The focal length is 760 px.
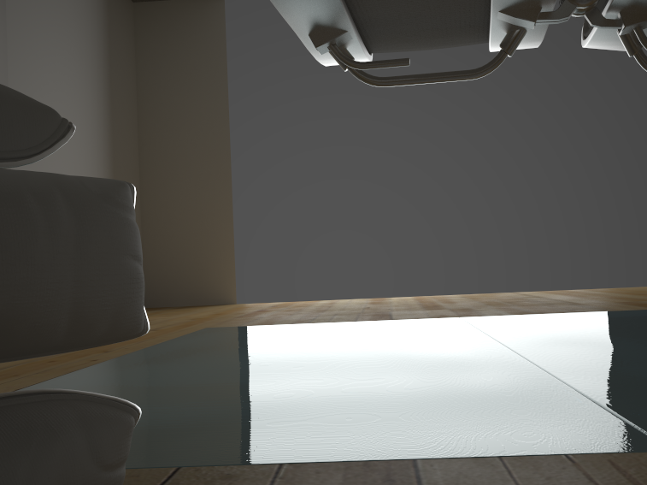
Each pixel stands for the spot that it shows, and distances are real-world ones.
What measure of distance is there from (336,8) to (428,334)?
2.22 m

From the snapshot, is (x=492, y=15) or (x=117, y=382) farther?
(x=117, y=382)

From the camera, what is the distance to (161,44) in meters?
6.10

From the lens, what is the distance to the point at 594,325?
255 cm

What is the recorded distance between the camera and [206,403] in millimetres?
1339

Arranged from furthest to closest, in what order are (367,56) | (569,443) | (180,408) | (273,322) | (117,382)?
(273,322) > (117,382) > (180,408) > (569,443) > (367,56)

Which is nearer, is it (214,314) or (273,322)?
(273,322)

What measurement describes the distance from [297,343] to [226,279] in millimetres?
3666

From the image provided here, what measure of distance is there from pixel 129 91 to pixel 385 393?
16.7 ft

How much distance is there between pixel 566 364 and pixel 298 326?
5.51 feet

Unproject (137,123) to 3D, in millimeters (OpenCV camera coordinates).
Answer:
(-1485, -947, 6091)

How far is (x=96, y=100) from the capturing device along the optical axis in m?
5.22

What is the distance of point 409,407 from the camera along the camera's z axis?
1.20 m

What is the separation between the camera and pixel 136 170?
6.01 meters

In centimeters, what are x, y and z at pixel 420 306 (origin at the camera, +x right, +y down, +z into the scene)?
(56, 37, 432)

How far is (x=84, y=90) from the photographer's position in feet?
16.5

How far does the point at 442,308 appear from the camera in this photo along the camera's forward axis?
404 centimetres

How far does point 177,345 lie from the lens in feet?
8.33

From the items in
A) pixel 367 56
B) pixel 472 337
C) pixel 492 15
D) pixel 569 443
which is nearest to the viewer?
pixel 492 15

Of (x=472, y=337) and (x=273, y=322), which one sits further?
(x=273, y=322)

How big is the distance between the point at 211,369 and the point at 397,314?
196cm

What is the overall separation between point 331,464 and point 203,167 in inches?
210

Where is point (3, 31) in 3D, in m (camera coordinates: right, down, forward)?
(-1.67, -1.10, 4.00)
